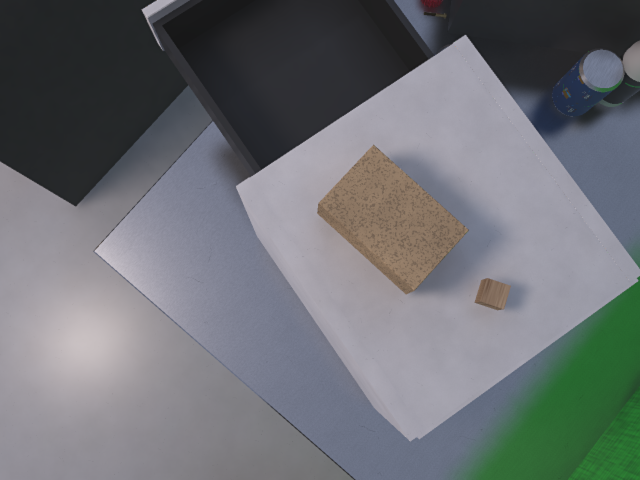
Does the camera see the can at <588, 82> at a greater distance than the box at <391, 220>?
yep
Say the depth of the cube at <492, 294>.
0.719m
Please give distance of the cube at <492, 294> from the can at <588, 82>.
0.469m
Distance of point <451, 14> from the lens?
1.147m
Compare point <541, 283> with point <77, 140>: which one is closer to the camera?
point <541, 283>
Is the separation between point <521, 21> and the camera under 2m?
yep
How far are point <568, 89> and the box at <391, 220> from each other?
0.538m
How far is point <498, 408> from where the picture was taken?
1.082m
